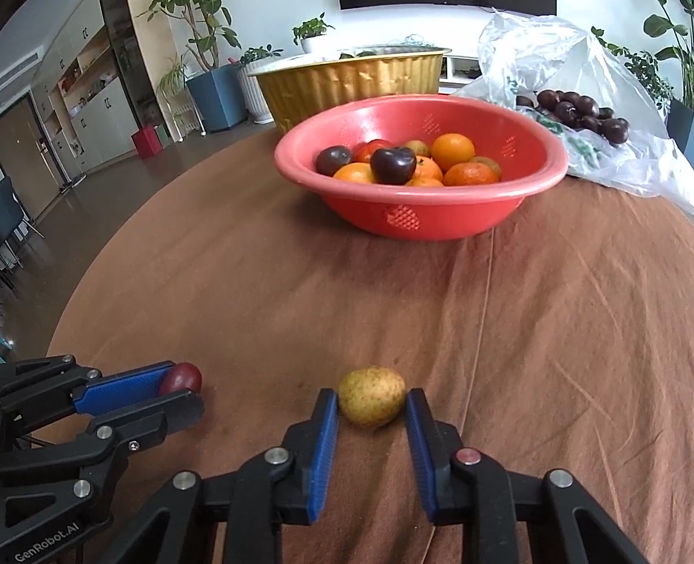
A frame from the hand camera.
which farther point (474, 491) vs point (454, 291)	point (454, 291)
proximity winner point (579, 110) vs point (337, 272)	point (337, 272)
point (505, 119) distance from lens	20.8 centimetres
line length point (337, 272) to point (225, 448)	11.5 centimetres
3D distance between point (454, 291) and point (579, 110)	28.5 centimetres
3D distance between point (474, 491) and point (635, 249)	23.2 centimetres
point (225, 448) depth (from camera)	12.2 centimetres
